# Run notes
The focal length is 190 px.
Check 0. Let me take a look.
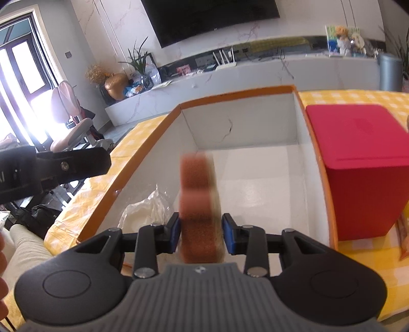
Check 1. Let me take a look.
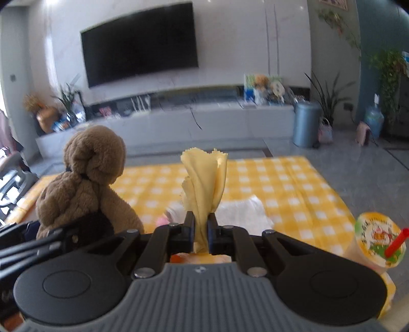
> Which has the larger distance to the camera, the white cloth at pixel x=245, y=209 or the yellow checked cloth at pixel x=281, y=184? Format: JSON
{"answer": "yellow checked cloth"}
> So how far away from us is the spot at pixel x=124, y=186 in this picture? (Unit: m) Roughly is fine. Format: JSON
{"answer_m": 0.6}
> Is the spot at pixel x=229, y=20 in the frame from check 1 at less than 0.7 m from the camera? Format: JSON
{"answer": false}
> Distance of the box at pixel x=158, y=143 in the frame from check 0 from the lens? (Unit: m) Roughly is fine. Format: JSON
{"answer_m": 0.3}
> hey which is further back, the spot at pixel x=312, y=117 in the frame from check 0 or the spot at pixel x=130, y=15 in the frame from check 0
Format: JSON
{"answer": "spot at pixel x=130, y=15 in the frame from check 0"}
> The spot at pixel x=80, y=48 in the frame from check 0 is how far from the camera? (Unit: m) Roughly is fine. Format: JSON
{"answer_m": 1.7}
